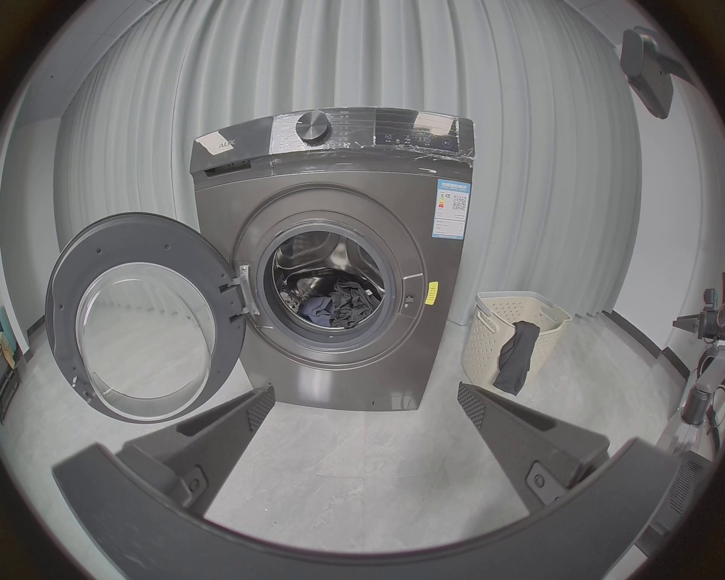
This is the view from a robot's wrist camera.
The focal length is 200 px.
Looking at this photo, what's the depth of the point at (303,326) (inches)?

about 21.2 in

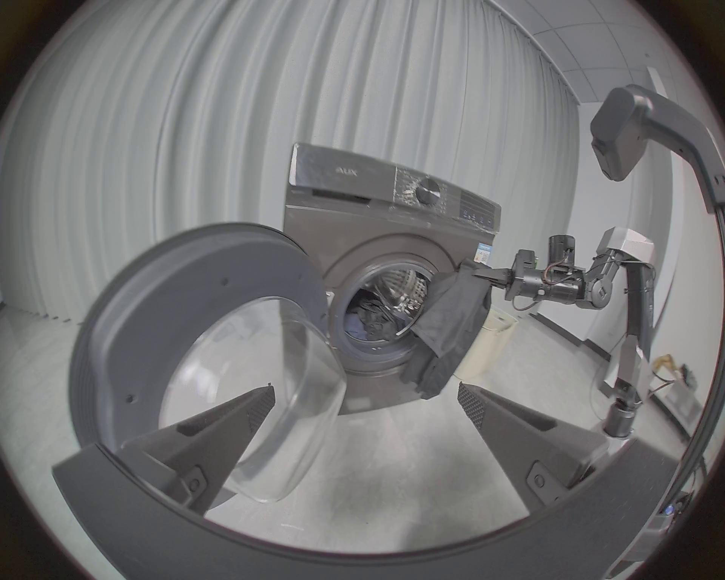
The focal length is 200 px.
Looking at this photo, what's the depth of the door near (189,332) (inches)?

about 5.0 in

